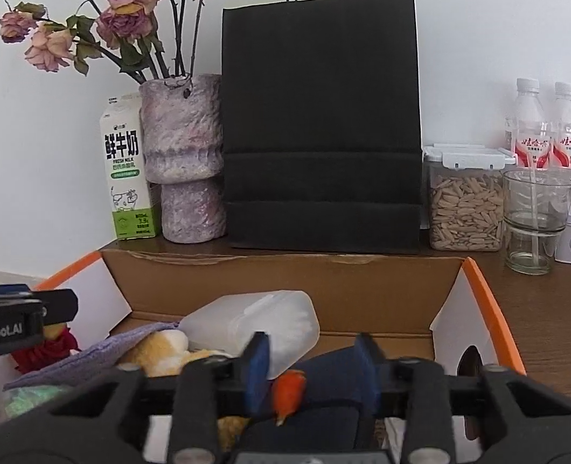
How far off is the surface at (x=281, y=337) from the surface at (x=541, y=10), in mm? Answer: Approx. 569 mm.
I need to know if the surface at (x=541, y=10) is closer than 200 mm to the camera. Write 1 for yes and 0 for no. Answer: 0
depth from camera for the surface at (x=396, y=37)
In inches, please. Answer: Approx. 16.2 in.
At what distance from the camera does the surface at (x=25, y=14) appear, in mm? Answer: Approx. 462 mm.
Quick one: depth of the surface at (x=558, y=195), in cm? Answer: Approx. 37.6 cm.
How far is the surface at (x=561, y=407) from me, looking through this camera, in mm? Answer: Approx. 61 mm.
